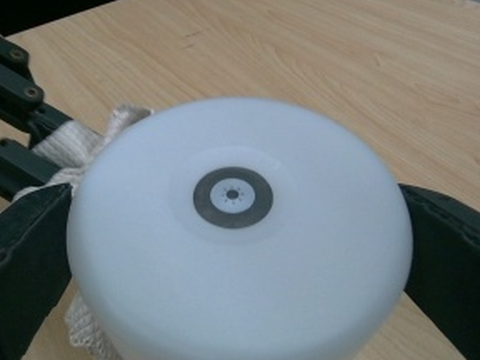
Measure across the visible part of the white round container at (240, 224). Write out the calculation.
Real size ≈ 7.0 cm
Edge pixels: (69, 236), (410, 236)
Size in the image = 410 - 69 = 341 px
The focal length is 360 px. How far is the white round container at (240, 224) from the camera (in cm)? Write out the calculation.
Distance from the camera = focal length × real size / size in the image = 360 × 7.0 / 341 = 7.4 cm
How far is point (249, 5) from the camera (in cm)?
43.6
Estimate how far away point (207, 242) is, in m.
0.071
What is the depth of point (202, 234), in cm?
7.2
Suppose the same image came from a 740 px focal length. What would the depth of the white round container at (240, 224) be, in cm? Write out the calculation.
Distance from the camera = focal length × real size / size in the image = 740 × 7.0 / 341 = 15.2 cm
